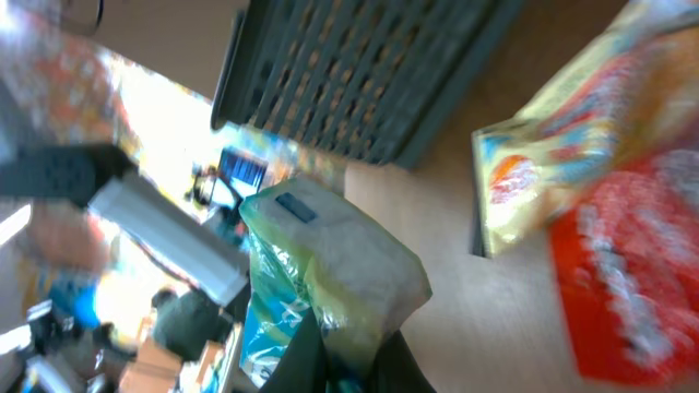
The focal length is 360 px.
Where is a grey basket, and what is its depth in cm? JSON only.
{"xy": [347, 72], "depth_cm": 43.2}
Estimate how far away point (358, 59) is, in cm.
42.1
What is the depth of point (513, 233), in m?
0.23
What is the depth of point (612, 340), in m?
0.15
